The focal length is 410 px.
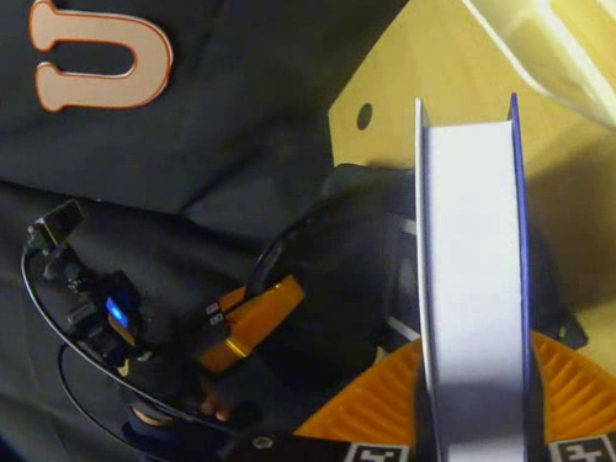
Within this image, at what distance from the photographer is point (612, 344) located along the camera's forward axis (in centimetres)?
26.1

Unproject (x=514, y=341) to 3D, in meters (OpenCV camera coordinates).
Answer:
(0.056, 0.038, 0.099)

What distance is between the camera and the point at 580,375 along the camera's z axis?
0.088m

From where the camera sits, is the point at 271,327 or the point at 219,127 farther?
the point at 219,127

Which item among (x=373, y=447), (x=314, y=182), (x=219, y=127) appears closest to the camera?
(x=373, y=447)

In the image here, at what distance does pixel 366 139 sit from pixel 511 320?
61.2cm

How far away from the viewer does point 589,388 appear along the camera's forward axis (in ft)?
0.264

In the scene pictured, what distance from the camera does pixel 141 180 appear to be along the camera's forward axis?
96.8cm

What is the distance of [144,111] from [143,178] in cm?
27.3

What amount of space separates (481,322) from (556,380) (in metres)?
0.030

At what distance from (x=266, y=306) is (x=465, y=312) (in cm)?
23.0

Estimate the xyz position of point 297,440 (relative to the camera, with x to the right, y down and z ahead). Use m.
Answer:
(-0.008, 0.053, 0.079)

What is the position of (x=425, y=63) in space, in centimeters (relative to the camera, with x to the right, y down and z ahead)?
(16.0, -28.0, 51.8)

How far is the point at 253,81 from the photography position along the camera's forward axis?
712 millimetres

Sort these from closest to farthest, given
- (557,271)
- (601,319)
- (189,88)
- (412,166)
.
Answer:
(601,319) → (557,271) → (412,166) → (189,88)

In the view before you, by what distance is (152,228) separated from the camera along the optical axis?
0.884m

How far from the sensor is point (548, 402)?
0.081 meters

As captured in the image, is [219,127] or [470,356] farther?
[219,127]

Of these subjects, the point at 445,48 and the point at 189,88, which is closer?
the point at 445,48

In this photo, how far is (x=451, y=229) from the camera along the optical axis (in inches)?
4.11

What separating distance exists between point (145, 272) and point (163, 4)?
565mm

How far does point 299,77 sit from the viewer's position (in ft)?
2.370

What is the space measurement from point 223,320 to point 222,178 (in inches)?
30.86
